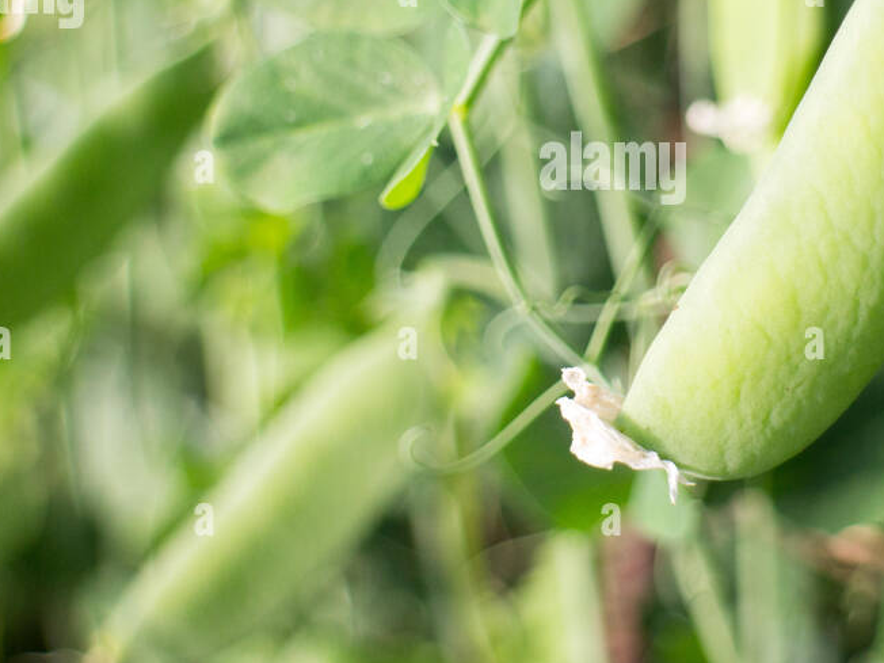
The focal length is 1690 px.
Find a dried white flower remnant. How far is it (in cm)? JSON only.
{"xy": [602, 433], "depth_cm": 15.0}
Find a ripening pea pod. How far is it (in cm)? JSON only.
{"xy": [875, 164], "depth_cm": 15.2}
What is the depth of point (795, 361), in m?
0.15
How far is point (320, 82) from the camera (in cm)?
19.7
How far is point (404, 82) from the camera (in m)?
0.19
